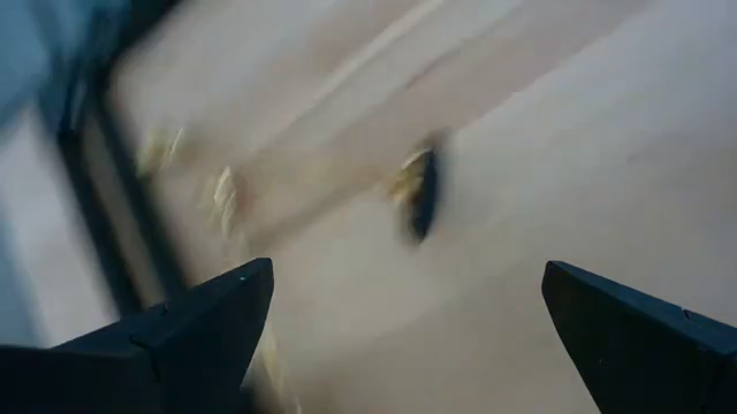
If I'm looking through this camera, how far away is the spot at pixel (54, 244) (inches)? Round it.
14

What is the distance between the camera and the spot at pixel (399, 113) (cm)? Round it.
26

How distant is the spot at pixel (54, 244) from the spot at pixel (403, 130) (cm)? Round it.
36

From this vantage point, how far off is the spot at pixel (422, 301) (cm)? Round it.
25

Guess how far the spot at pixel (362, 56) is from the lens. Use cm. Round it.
27

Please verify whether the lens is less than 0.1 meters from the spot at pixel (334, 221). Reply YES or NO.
NO.

